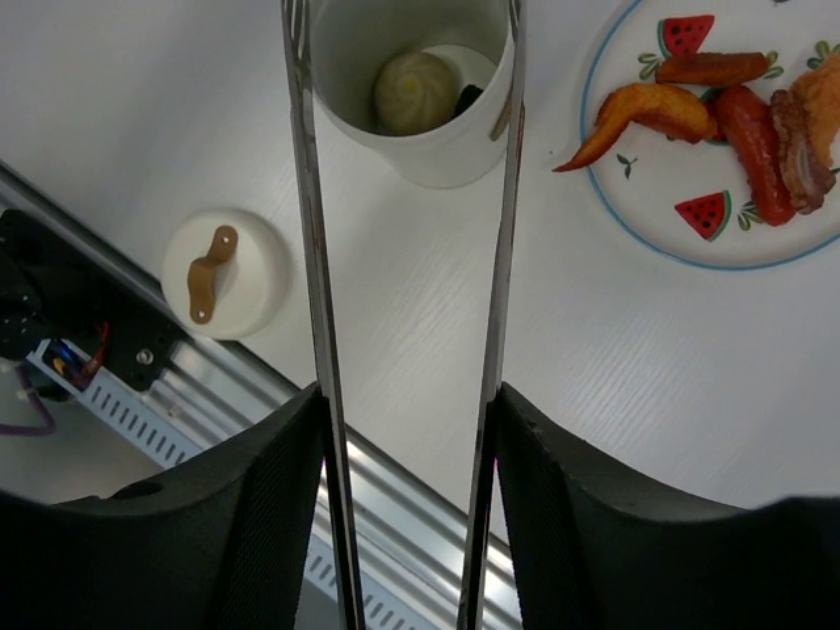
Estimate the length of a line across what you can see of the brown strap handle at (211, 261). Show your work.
Actual span ≈ 7.7 cm
Edges: (191, 318), (223, 228)
Span in the image = √((223 − 191)² + (318 − 228)²) = 96 px
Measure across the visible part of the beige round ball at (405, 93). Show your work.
Actual span ≈ 5.9 cm
Edges: (373, 93), (458, 93)
Span in the image = 458 − 373 = 85 px
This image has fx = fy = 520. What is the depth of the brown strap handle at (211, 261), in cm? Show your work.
Distance from the camera = focal length × actual span ÷ span in the image = 520 × 7.7 ÷ 96 = 41.7 cm
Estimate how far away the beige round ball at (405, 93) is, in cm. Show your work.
Distance from the camera = focal length × actual span ÷ span in the image = 520 × 5.9 ÷ 85 = 36.1 cm
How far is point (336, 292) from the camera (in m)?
0.417
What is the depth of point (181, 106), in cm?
42.5
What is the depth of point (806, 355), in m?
0.359
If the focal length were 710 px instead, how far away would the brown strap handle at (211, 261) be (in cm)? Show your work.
Distance from the camera = focal length × actual span ÷ span in the image = 710 × 7.7 ÷ 96 = 56.9 cm
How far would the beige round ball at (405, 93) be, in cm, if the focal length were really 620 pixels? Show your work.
Distance from the camera = focal length × actual span ÷ span in the image = 620 × 5.9 ÷ 85 = 43.0 cm
